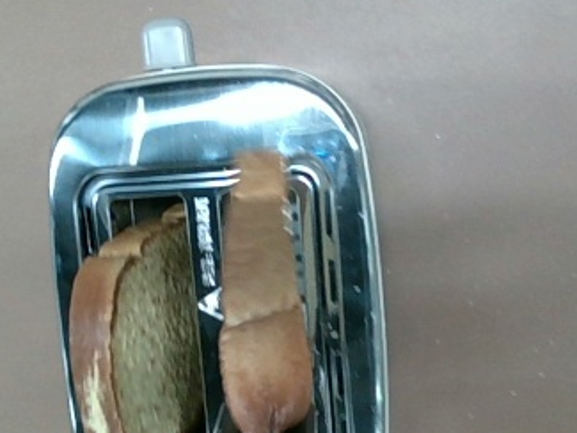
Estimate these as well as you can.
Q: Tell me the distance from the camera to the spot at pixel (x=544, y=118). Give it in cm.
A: Somewhere near 47.0 centimetres.
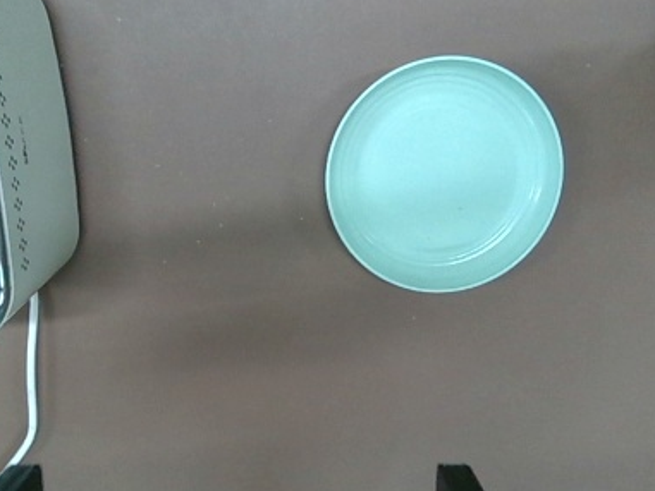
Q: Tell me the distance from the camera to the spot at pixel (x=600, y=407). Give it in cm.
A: Somewhere near 65.1 centimetres.
